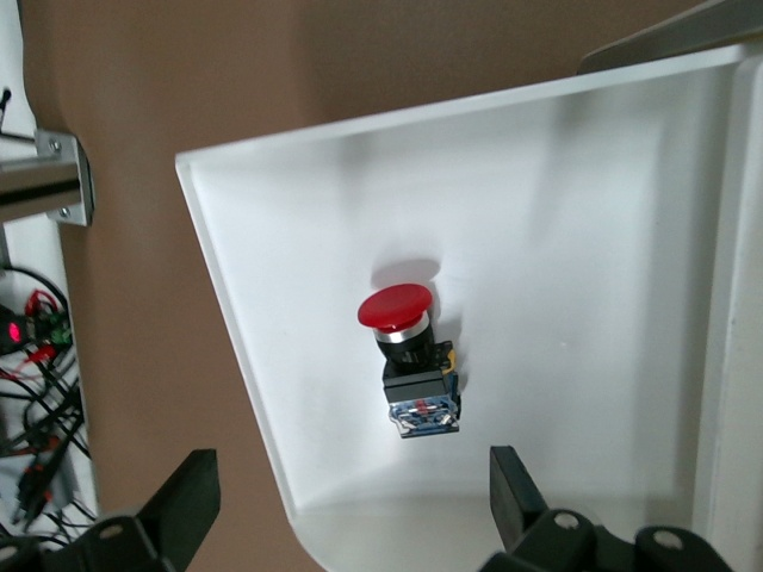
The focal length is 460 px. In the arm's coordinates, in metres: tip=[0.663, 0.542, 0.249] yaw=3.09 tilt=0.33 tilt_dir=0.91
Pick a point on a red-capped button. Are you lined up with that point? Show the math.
Red-capped button: pixel (398, 306)
Where the gripper would land: (388, 353)
Gap right in the picture: about 0.005 m
Gap up in the picture: about 0.024 m
Picture right, in the arm's axes = (cos(yaw), sin(yaw)) = (cos(3.09), sin(3.09)) = (-0.999, 0.052)
Picture up, in the arm's axes = (-sin(yaw), cos(yaw)) = (-0.052, -0.999)
Move = gap right * picture right + gap up * picture up = 0.005 * (-0.999, 0.052) + 0.024 * (-0.052, -0.999) = (-0.006, -0.024) m
Target = tip + move = (0.663, 0.542) + (-0.006, -0.024) = (0.657, 0.518) m
Length of the move = sqrt((-0.006)^2 + (-0.024)^2) = 0.025 m
Lined up (within 0.02 m)? 0.025 >= 0.02, so no
